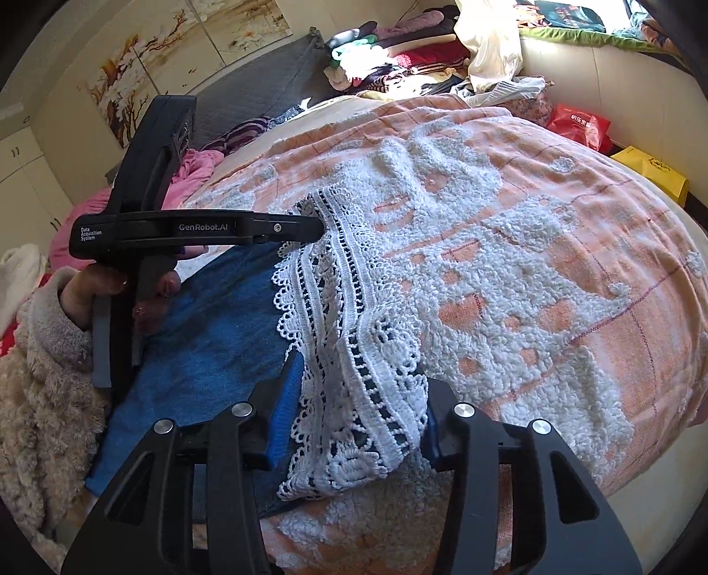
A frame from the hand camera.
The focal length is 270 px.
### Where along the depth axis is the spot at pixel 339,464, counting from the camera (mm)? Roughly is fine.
77 mm

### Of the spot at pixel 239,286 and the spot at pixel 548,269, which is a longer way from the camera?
The spot at pixel 239,286

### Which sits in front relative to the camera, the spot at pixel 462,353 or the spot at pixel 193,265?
The spot at pixel 462,353

